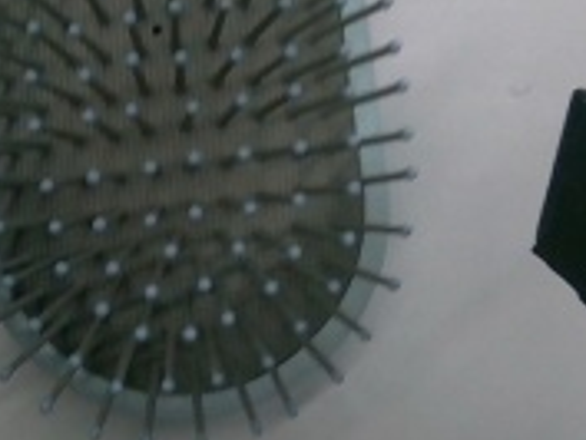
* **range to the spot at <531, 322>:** 0.141 m
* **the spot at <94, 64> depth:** 0.115 m
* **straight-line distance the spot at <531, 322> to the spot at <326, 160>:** 0.049 m
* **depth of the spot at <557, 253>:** 0.099 m
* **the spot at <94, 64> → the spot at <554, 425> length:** 0.102 m
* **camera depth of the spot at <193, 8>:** 0.117 m
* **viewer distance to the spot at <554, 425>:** 0.140 m
